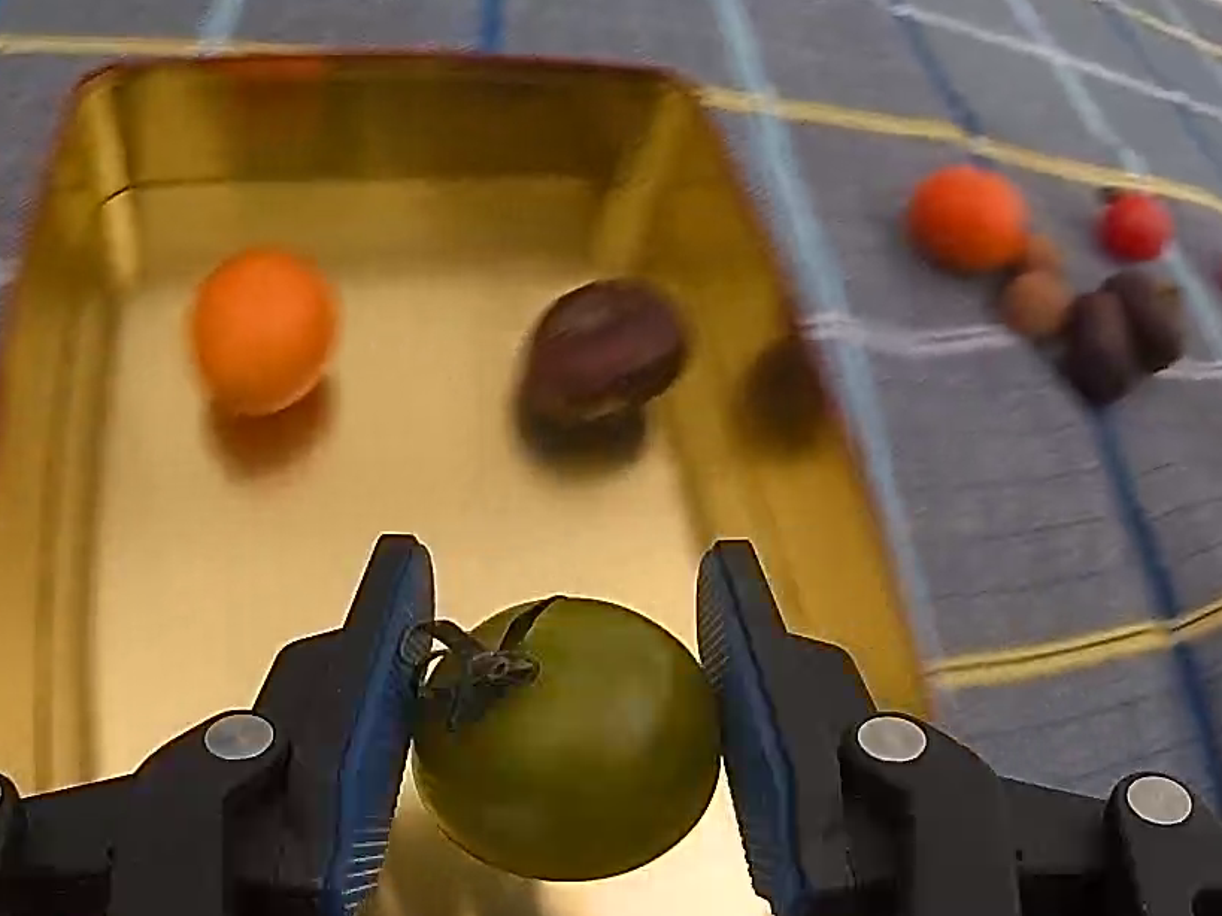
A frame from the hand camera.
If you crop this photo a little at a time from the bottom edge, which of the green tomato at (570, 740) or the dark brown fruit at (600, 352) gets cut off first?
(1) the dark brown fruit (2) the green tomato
2
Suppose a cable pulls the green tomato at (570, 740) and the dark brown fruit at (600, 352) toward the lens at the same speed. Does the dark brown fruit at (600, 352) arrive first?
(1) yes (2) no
2
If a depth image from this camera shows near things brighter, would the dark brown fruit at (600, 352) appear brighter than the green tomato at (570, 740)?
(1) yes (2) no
2
